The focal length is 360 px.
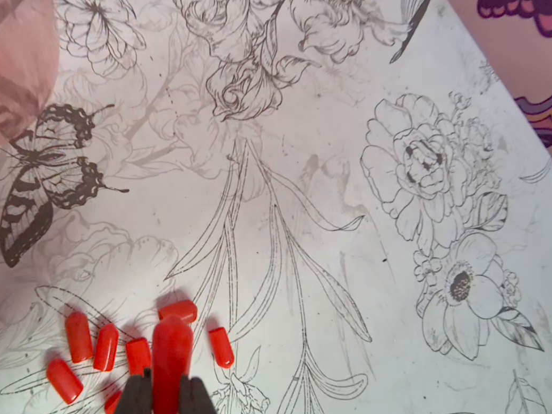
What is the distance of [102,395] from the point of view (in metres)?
0.150

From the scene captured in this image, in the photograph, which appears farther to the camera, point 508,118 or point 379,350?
point 508,118

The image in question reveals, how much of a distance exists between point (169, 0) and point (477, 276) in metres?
0.274

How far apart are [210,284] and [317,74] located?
154mm

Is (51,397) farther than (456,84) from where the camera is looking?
No

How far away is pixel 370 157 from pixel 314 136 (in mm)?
45

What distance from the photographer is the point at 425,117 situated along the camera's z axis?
311 millimetres

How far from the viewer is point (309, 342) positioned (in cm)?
21.8

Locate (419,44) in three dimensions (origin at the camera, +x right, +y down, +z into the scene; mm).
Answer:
(105, -121, 325)

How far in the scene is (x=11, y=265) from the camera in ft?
0.444

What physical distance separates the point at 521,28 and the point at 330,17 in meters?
0.202

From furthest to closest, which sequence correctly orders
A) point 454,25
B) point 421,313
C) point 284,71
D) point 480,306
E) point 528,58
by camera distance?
point 528,58 > point 454,25 > point 480,306 > point 421,313 > point 284,71

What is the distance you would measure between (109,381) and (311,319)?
11.7cm

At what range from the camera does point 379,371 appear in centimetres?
24.3

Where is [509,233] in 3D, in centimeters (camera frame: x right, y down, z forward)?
(16.5, 1.7, 33.5)

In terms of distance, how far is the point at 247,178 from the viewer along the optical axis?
21.4 centimetres

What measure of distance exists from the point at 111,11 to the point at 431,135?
0.243 meters

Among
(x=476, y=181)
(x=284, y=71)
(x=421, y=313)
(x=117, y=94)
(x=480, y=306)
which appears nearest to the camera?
(x=117, y=94)

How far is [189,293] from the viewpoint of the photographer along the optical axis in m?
0.182

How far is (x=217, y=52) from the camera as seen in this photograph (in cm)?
21.8

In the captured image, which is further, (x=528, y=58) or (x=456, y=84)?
(x=528, y=58)

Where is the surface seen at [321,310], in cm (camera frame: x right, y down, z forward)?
(2.3, 5.6, 22.7)

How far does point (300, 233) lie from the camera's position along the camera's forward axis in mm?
228
